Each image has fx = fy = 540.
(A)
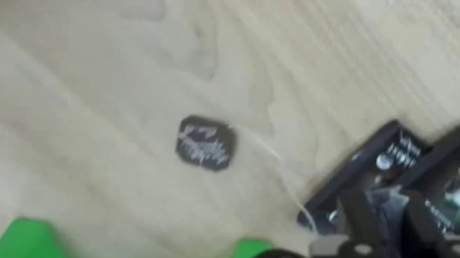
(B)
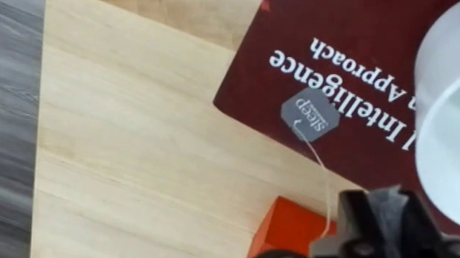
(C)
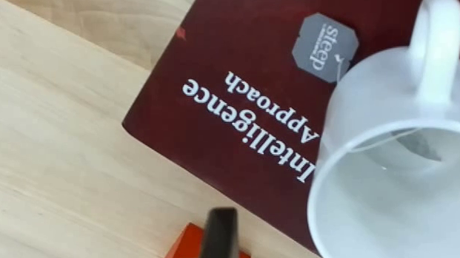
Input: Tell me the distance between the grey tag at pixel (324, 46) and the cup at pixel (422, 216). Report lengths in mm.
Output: About 91 mm.
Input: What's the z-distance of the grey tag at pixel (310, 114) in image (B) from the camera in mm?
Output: 299 mm or so.
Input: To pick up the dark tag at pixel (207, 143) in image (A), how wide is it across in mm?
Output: My estimate is 29 mm.
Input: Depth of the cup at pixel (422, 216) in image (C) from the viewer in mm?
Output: The cup at pixel (422, 216) in image (C) sits about 243 mm away.
